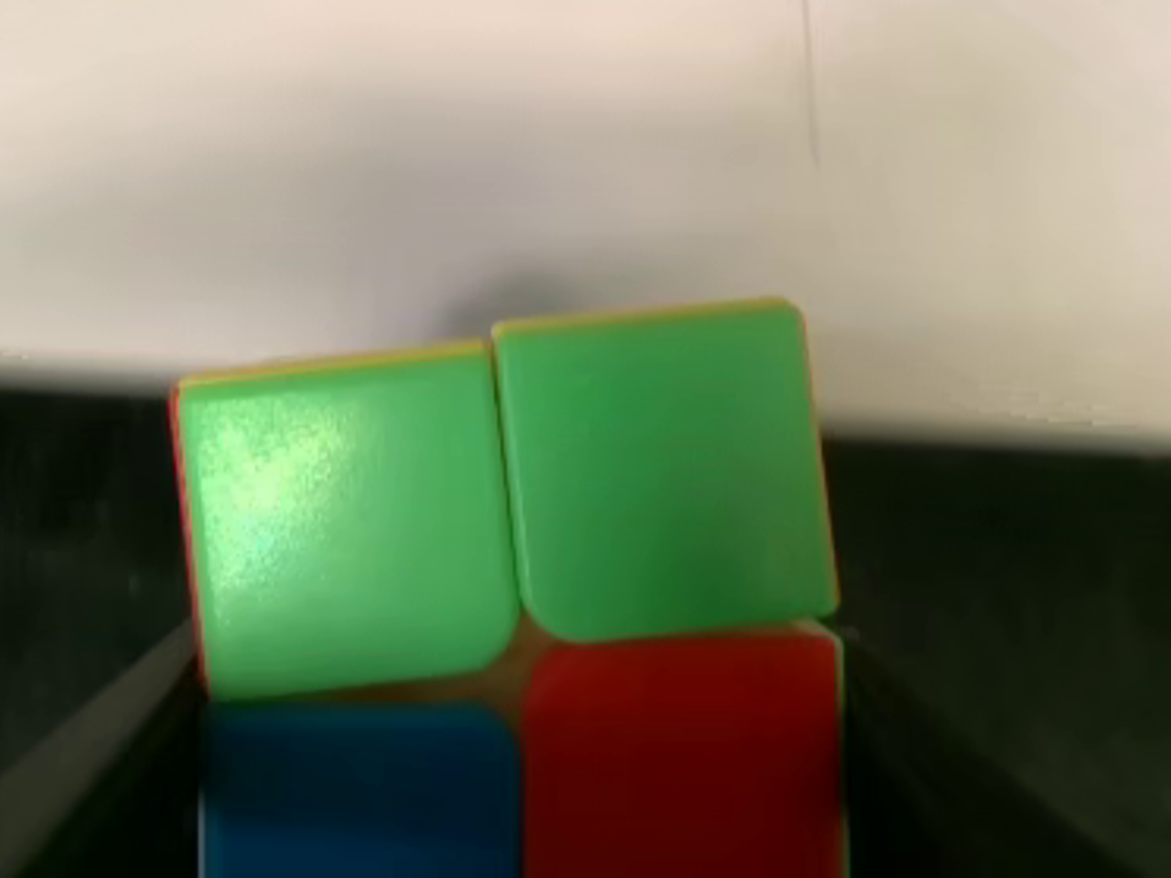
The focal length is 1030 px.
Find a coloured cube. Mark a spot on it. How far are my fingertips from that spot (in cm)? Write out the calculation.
Where the fingertips would meet: at (529, 638), depth ≈ 9.9 cm
Coloured cube: at (681, 725), depth ≈ 7.9 cm
Forward = object depth - fingertip depth = 7.9 - 9.9 = -2.0 cm
Right of the fingertips ≈ 1.2 cm
Down from the fingertips ≈ 0.1 cm
Straight-line distance = √(forward² + right² + down²) = √((-2.0)² + 1.2² + 0.1²) = 2.3 cm
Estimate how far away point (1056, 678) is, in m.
0.263
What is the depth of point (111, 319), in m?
0.175
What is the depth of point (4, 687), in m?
0.228
